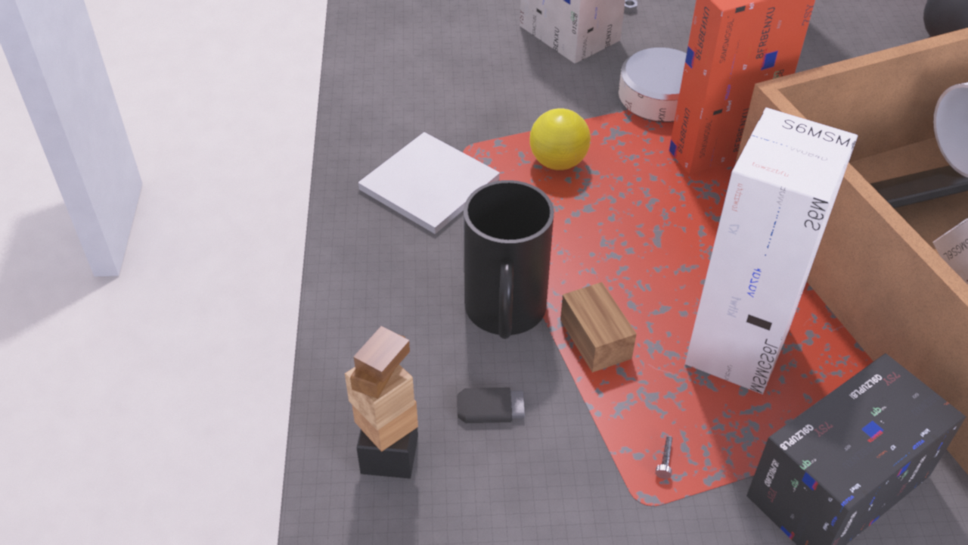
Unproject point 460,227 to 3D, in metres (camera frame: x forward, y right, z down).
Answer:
(0.921, -0.021, -0.040)

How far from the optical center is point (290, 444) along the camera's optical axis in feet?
2.508

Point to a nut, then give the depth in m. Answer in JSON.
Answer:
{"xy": [630, 6], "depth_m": 1.147}

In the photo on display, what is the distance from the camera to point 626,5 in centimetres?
114.8

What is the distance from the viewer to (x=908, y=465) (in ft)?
2.207

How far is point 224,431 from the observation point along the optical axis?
5.600ft

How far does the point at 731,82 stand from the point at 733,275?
24.7cm

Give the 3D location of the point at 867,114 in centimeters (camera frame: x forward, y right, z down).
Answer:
(93.7, 35.0, -14.4)

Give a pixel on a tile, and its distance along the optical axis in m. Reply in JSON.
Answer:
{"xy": [427, 182], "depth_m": 0.947}

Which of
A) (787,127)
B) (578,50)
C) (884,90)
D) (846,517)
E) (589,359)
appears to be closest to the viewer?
(846,517)

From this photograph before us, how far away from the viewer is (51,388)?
1763 mm

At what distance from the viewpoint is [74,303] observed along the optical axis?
1895 mm

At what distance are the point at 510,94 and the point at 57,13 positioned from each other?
3.200 ft

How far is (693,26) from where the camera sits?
885 millimetres

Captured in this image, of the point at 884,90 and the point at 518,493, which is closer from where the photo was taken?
the point at 518,493

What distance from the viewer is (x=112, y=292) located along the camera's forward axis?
191.3cm

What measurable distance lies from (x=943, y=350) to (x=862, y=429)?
0.347 ft

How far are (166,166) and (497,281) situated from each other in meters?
1.539

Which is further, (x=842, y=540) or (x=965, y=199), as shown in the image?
(x=965, y=199)
